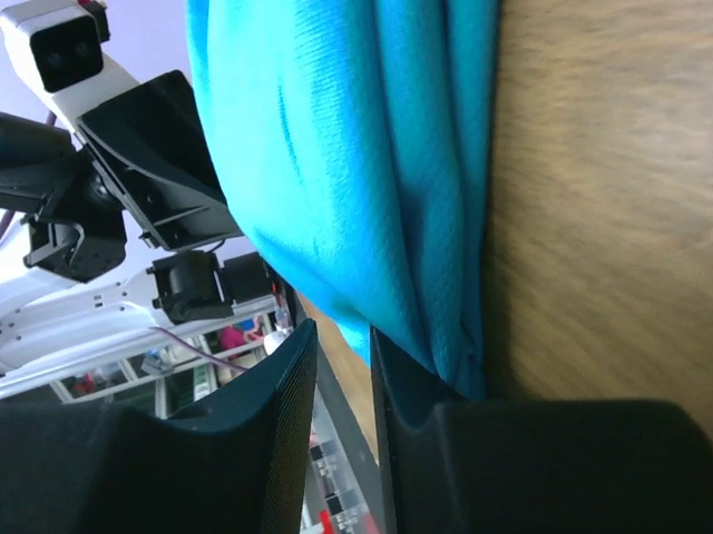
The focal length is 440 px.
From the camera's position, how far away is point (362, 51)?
81 mm

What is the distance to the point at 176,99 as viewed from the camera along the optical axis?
0.29 m

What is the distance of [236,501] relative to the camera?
61mm

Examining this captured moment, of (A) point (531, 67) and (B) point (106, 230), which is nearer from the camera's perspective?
(A) point (531, 67)

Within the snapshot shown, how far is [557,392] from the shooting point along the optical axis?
0.08 metres

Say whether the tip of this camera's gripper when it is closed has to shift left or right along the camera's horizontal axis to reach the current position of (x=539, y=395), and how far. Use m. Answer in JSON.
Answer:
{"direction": "right", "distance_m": 0.041}

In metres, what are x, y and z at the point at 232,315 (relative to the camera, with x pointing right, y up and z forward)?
(-0.169, -0.061, 0.580)

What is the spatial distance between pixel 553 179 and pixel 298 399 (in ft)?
0.26

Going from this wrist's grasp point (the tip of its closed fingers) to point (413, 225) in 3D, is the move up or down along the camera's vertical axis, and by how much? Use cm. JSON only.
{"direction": "up", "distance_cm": 2.9}

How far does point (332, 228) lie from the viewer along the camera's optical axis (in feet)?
0.35

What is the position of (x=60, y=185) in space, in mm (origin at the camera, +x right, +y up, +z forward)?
(-224, 63, 324)

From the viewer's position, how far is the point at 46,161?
0.31 meters

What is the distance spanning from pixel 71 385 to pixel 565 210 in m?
4.46

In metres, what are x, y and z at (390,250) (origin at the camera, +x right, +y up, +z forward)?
(0.007, 0.004, 0.096)

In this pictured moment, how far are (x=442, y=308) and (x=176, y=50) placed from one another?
0.72 metres

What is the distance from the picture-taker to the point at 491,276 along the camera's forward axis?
8.9 centimetres

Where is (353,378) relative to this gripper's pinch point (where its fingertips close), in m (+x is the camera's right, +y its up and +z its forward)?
(0.002, -0.051, 0.132)

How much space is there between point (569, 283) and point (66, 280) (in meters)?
0.46

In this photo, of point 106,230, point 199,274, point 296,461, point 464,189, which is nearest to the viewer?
point 464,189

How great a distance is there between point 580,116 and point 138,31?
753mm

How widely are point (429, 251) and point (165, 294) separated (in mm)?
498

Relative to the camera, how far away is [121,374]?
3.74m

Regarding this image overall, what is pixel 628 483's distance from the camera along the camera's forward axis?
3.0 cm

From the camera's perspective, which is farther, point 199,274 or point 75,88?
point 199,274

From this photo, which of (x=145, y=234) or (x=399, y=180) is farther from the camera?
(x=145, y=234)

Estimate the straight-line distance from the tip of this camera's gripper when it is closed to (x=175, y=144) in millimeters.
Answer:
223

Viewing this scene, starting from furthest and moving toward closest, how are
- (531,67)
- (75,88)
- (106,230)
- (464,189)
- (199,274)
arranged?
(199,274) > (106,230) > (75,88) > (464,189) > (531,67)
